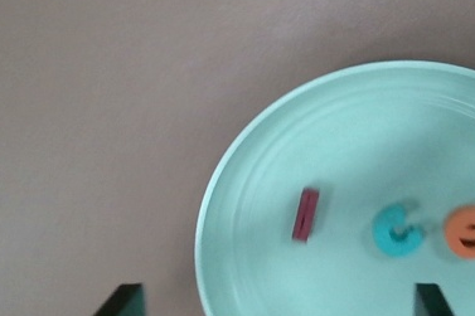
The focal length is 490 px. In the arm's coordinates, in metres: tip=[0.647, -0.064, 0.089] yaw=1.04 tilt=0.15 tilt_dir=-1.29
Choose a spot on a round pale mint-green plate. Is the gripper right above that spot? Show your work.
Round pale mint-green plate: pixel (282, 159)
Spot straight below the gripper: (307, 207)
Error right in the image: about -0.011 m
Error up in the image: about 0.025 m
Image right, in the arm's axes = (cos(yaw), sin(yaw)) = (cos(1.04), sin(1.04)) = (0.506, 0.862)
Image up, in the arm's axes = (-sin(yaw), cos(yaw)) = (-0.862, 0.506)
Move = error right * image right + error up * image up = -0.011 * (0.506, 0.862) + 0.025 * (-0.862, 0.506) = (-0.027, 0.003) m
New position = tip + move = (0.647, -0.064) + (-0.027, 0.003) = (0.620, -0.061) m
Length of the move = sqrt((-0.027)^2 + 0.003^2) = 0.027 m
Lined up (within 0.02 m)? 0.027 >= 0.02, so no
